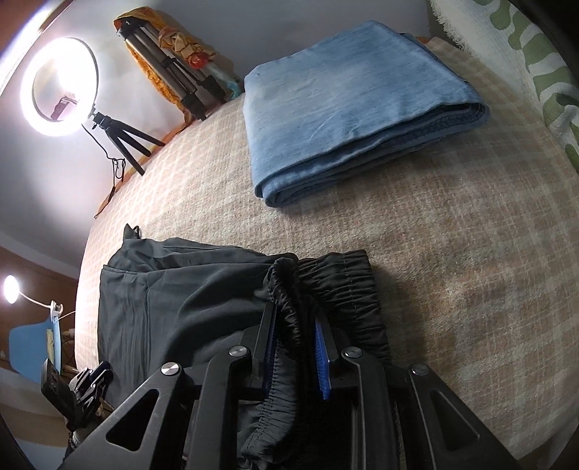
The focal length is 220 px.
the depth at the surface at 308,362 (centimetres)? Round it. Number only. 10
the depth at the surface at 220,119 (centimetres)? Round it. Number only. 32
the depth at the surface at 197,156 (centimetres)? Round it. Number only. 31
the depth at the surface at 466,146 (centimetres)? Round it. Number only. 14
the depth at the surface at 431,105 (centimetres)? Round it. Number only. 12
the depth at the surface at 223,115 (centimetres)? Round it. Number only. 33
